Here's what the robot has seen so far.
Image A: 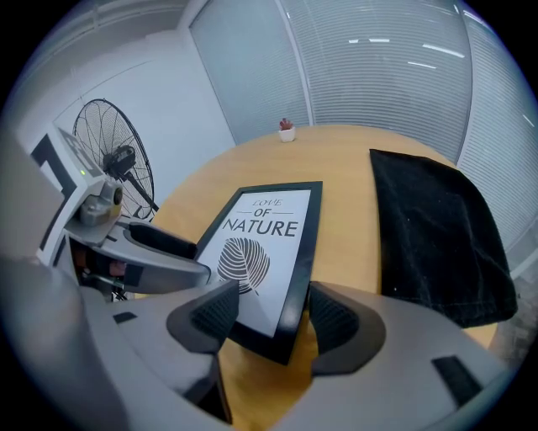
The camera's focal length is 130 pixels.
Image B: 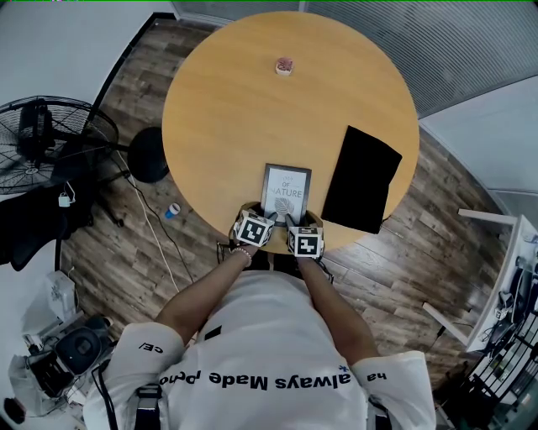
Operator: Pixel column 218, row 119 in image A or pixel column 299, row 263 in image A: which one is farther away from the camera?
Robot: Pixel column 218, row 119 in image A
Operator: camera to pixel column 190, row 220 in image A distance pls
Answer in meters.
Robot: 0.236m
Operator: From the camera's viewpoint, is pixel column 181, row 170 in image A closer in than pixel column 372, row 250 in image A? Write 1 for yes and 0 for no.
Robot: 0
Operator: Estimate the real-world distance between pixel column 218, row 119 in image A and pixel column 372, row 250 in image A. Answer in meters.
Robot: 1.902m
